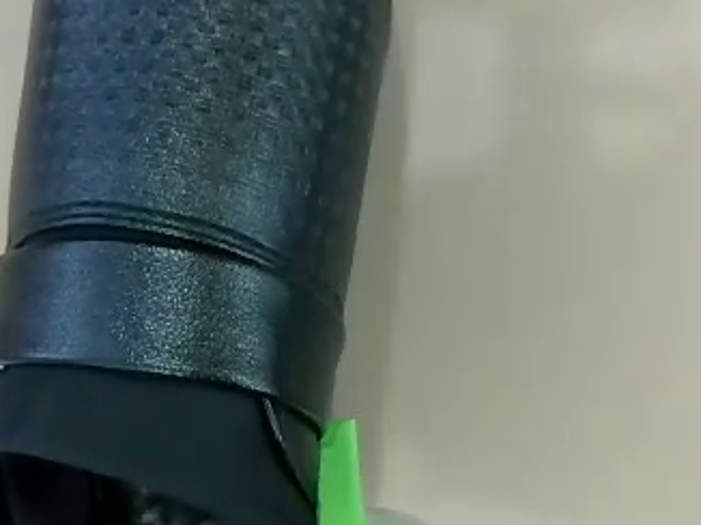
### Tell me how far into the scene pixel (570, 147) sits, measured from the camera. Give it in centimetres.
21.5 cm

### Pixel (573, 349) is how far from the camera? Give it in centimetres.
23.2 cm

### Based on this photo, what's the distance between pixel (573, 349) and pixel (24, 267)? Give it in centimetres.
16.9 cm

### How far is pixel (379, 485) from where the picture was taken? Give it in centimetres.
25.1 cm

